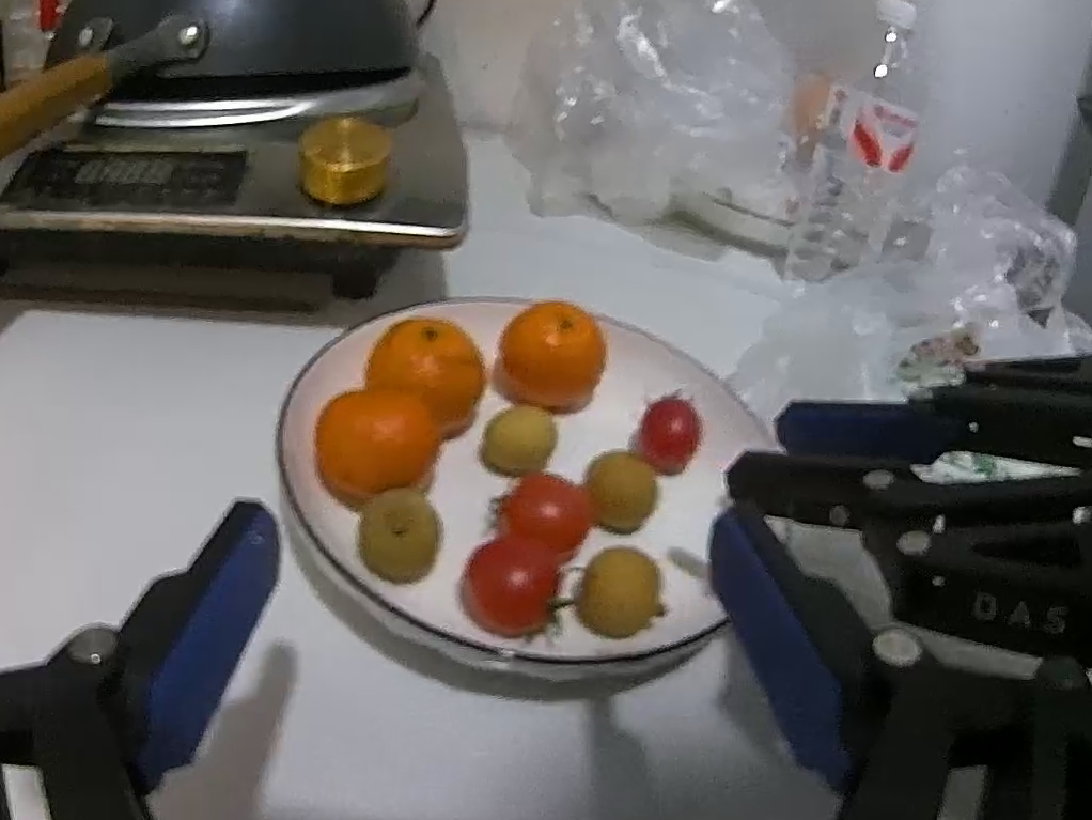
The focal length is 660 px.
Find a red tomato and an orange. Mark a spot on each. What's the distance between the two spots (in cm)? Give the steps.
Red tomato: at (509, 590), depth ≈ 16.5 cm
Orange: at (432, 359), depth ≈ 22.5 cm
Difference across the image ≈ 6.5 cm
Depth difference = 22.5 - 16.5 = 6.0 cm
Straight-line distance = √(difference across the image² + depth difference²) = √(6.5² + 6.0²) = 8.8 cm
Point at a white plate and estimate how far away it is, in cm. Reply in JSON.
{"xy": [645, 369], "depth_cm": 27.6}
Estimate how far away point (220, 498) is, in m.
0.210
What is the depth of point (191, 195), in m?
0.262
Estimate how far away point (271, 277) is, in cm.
32.3
